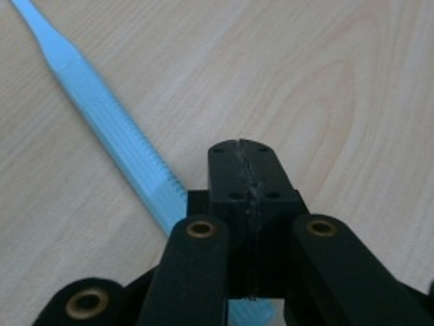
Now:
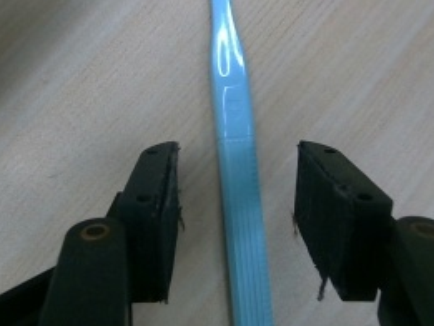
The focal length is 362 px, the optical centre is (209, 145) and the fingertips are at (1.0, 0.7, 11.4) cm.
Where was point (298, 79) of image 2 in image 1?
[122, 66]
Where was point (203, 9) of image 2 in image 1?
[28, 32]
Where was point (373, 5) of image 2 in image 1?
[183, 15]
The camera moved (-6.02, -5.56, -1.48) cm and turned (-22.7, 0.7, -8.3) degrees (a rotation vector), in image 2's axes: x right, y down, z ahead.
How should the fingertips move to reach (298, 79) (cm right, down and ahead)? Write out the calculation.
Match in image 1: (122, 66)
Lens distortion: small
Without the rotation = (122, 66) rotated by (22.7, -0.7, 8.3) degrees = (126, -125)
Parallax in y = -125 - 79 = -204 px
Pixels from centre = -125 - 145 = -270 px
Depth = (focal length × move down - pixels from centre × move ahead) / parallax = (362 × (-5.56) - (-270) × (-1.48)) / (-204) = (-2012.72 - 399.6) / (-204) = -2412.32 / (-204) = 11.8 cm
Right of the camera = (x - centre x) × depth / focal length = (298 - 209) × 11.8 / 362 = 2.9 cm
Down from the camera = (y - centre y) × depth / focal length = (79 - 145) × 11.8 / 362 = -2.2 cm
Offset = (right, down, depth) - fingertips = (2.9, -2.2, 11.8) - (1.0, 0.7, 11.4) = (1.9, -2.9, 0.4) cm
If I closed now, would that point be between the fingertips? no
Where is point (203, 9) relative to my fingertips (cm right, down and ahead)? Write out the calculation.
Match in image 1: (28, 32)
Lens distortion: small
Without the rotation = (28, 32) rotated by (22.7, -0.7, 8.3) degrees = (8, -197)
Parallax in y = -197 - 9 = -206 px
Pixels from centre = -197 - 145 = -342 px
Depth = (focal length × move down - pixels from centre × move ahead) / parallax = (362 × (-5.56) - (-342) × (-1.48)) / (-206) = (-2012.72 - 506.16) / (-206) = -2518.88 / (-206) = 12.2 cm
Right of the camera = (x - centre x) × depth / focal length = (203 - 209) × 12.2 / 362 = -0.2 cm
Down from the camera = (y - centre y) × depth / focal length = (9 - 145) × 12.2 / 362 = -4.6 cm
Offset = (right, down, depth) - fingertips = (-0.2, -4.6, 12.2) - (1.0, 0.7, 11.4) = (-1.2, -5.3, 0.8) cm
If I closed now, would that point be between the fingertips? no
